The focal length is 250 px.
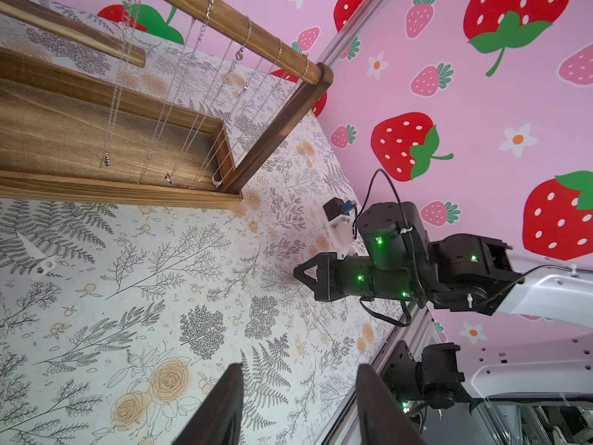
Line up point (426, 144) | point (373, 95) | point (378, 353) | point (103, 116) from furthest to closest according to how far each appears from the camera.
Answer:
1. point (373, 95)
2. point (426, 144)
3. point (378, 353)
4. point (103, 116)

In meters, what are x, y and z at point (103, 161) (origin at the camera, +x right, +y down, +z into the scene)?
(-0.245, -0.072, 0.328)

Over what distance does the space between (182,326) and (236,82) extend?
1.637 feet

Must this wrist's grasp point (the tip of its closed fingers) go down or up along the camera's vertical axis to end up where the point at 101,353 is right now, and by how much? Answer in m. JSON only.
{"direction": "down", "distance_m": 0.070}

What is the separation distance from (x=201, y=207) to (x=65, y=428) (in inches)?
10.19

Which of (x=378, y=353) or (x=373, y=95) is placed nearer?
(x=378, y=353)

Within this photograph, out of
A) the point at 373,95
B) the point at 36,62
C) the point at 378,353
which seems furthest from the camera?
the point at 373,95

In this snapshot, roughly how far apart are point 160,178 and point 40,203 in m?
0.13

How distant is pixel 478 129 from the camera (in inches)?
22.02

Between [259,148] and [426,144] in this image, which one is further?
[426,144]

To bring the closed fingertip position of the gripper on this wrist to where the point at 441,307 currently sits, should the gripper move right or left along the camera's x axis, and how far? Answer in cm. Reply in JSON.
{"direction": "right", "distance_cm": 17.4}

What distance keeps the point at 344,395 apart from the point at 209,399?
0.42 m

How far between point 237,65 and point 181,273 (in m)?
0.50

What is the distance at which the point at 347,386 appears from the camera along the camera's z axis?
1.389 ft

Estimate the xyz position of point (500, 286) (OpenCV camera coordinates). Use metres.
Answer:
(0.220, 0.065, 0.257)

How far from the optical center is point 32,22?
20.4cm

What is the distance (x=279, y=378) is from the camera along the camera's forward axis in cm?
35.5

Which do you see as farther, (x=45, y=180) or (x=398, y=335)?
(x=398, y=335)

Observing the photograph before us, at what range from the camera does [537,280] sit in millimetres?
254

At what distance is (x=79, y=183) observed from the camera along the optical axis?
271 mm

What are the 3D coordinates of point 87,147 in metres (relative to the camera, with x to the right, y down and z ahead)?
(-0.260, -0.088, 0.325)

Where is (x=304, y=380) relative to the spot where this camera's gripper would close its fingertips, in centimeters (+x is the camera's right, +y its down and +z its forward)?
(0.8, 17.6, 28.5)

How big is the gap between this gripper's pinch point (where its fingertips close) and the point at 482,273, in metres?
0.26

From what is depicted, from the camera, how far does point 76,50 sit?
375mm

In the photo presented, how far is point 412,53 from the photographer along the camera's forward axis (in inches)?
24.37

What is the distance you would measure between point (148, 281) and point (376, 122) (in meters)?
0.66

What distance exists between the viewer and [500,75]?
521 millimetres
